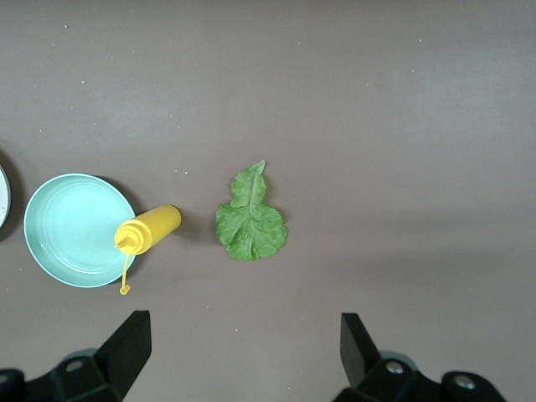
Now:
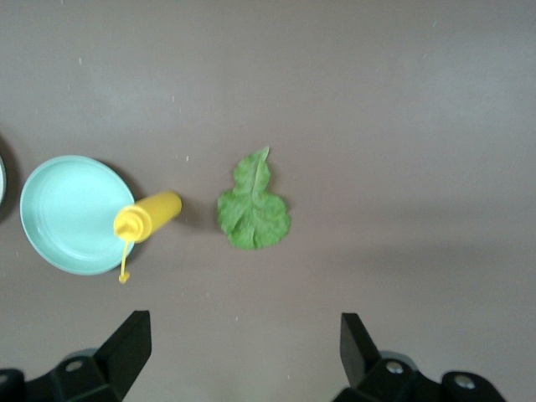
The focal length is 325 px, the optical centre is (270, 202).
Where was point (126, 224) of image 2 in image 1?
[126, 238]
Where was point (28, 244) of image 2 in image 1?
[32, 260]
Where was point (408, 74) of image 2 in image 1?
[397, 89]
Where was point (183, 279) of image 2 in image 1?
[183, 291]
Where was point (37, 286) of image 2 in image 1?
[40, 300]
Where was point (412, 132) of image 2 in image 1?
[403, 144]
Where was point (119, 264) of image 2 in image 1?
[120, 277]
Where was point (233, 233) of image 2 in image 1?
[231, 245]
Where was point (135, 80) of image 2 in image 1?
[135, 99]
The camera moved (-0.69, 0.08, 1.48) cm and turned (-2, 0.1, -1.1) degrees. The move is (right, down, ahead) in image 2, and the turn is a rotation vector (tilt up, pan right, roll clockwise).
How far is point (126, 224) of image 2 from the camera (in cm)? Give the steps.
In image 1: (126, 238)
Lens distortion: small
Without the rotation = (126, 238) rotated by (2, -0.1, 1.1) degrees = (125, 224)
Shift in x = 125 - 126 = -1 px, too small to triangulate
Depth ~ 39.3 cm
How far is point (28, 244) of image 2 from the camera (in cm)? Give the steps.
In image 1: (32, 260)
Lens distortion: small
Without the rotation = (32, 260) rotated by (2, -0.1, 1.1) degrees = (31, 244)
Shift in x = 31 - 28 = 3 px, too small to triangulate
Depth ~ 57.2 cm
